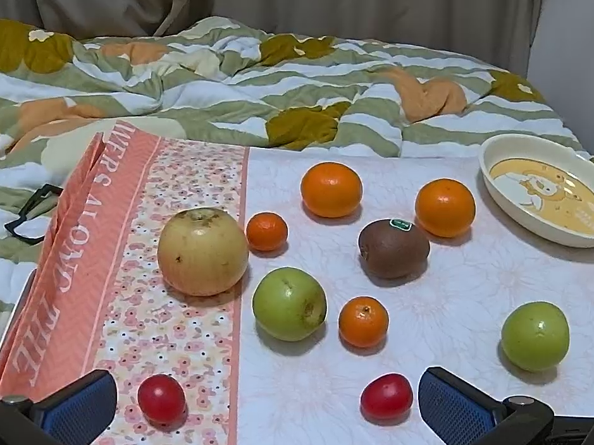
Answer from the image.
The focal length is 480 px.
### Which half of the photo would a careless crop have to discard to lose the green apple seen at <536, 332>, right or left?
right

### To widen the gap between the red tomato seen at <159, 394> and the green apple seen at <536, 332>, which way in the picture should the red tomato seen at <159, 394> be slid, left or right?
left

